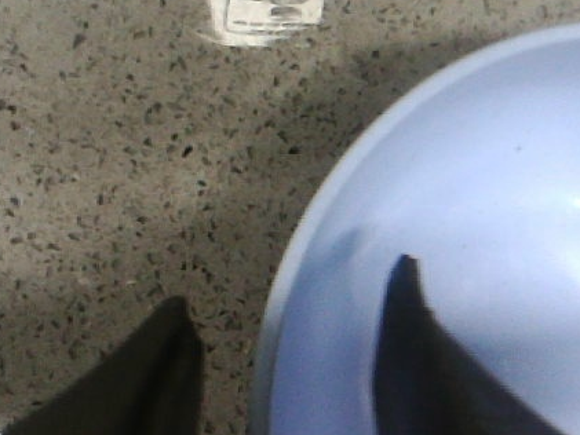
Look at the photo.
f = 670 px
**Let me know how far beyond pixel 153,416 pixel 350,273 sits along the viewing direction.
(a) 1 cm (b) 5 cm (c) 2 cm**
(b) 5 cm

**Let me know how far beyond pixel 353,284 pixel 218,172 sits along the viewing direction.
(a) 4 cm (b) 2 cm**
(b) 2 cm

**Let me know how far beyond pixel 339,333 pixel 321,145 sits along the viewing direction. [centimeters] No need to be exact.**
3 cm

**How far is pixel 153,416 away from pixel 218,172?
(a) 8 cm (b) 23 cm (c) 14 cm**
(a) 8 cm

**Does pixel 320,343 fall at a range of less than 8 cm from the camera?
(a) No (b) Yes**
(a) No

